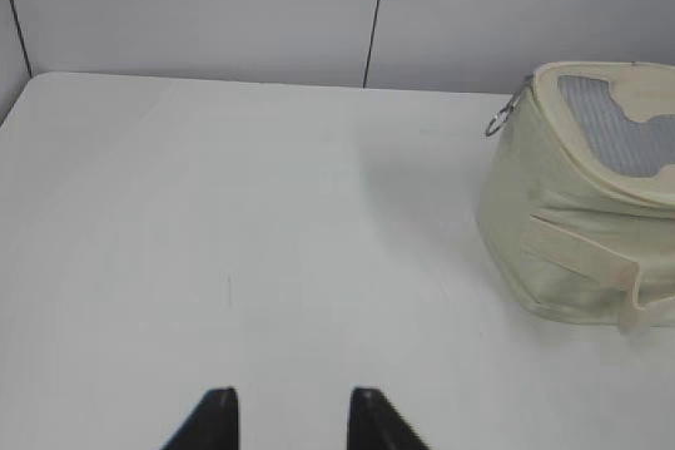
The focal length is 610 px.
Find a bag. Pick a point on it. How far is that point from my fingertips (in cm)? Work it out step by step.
Where the fingertips would meet: at (293, 443), depth ≈ 12.0 cm
Bag: at (577, 219), depth ≈ 42.8 cm
Forward = object depth - fingertip depth = 42.8 - 12.0 = 30.8 cm
Right of the fingertips ≈ 20.3 cm
Down from the fingertips ≈ -6.4 cm
Distance = √(forward² + right² + down²) = √(30.8² + 20.3² + (-6.4)²) = 37.4 cm
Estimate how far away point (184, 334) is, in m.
0.47
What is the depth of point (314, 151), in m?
0.65
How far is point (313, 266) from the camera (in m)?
0.52
